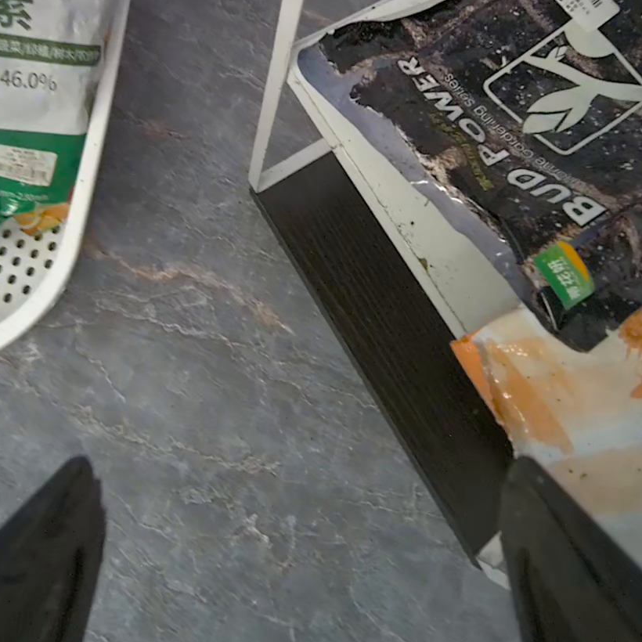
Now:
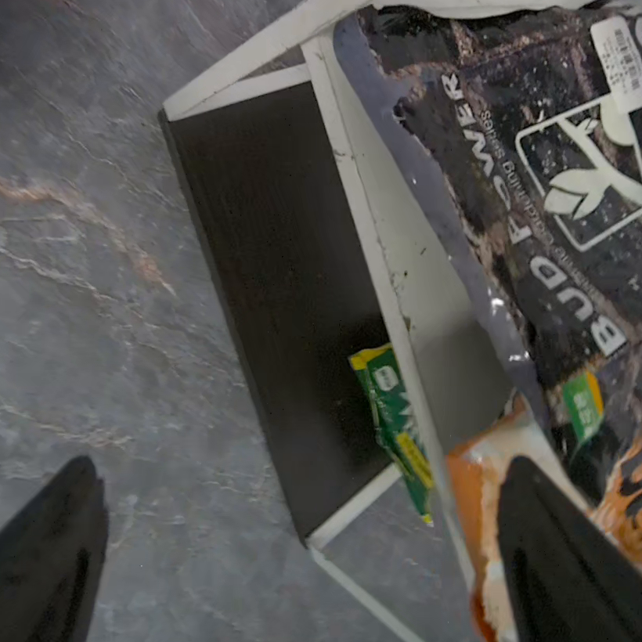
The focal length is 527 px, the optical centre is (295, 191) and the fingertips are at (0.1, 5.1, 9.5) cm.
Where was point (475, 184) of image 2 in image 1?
[428, 126]
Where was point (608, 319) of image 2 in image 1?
[586, 197]
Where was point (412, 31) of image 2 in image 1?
[366, 39]
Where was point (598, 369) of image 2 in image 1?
[573, 238]
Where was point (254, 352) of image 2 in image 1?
[373, 372]
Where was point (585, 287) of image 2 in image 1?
[565, 180]
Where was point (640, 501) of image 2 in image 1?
out of view
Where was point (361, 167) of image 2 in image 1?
[349, 151]
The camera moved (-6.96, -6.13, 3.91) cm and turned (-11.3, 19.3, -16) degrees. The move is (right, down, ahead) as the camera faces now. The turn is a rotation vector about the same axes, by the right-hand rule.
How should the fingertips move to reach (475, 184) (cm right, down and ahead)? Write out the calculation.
Same point in image 1: (428, 126)
Lens distortion: small
With the camera's turn undone = (428, 126) rotated by (11.3, -19.3, 16) degrees = (278, 36)
Shift in x = 278 − 475 = -197 px
Pixels from centre = 278 − 295 = -17 px
Depth = (focal length × move right − pixels from centre × move ahead) / shift = (527 × (-6.96) − (-17) × 3.91) / (-197) = (-3667.92 − (-66.47)) / (-197) = -3601.45 / (-197) = 18.3 cm
Right of the camera = (x − centre x) × depth / focal length = (475 − 295) × 18.3 / 527 = 6.3 cm
Down from the camera = (y − centre y) × depth / focal length = (184 − 191) × 18.3 / 527 = -0.2 cm
Offset = (right, down, depth) − fingertips = (6.3, -0.2, 18.3) − (0.1, 5.1, 9.5) = (6.2, -5.3, 8.8) cm
Would the fingertips close on that exact spot? no
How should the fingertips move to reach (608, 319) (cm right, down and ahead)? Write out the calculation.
Same point in image 1: (586, 197)
Lens distortion: small
With the camera's turn undone = (586, 197) rotated by (11.3, -19.3, 16) degrees = (389, 146)
Shift in x = 389 − 608 = -219 px
Pixels from centre = 389 − 295 = 94 px
Depth = (focal length × move right − pixels from centre × move ahead) / shift = (527 × (-6.96) − 94 × 3.91) / (-219) = (-3667.92 − 367.54) / (-219) = -4035.46 / (-219) = 18.4 cm
Right of the camera ≈ 10.9 cm
Down from the camera ≈ 4.2 cm
Offset = (right, down, depth) − fingertips = (10.9, 4.2, 18.4) − (0.1, 5.1, 9.5) = (10.8, -0.9, 8.9) cm
Would the fingertips close on that exact spot? no
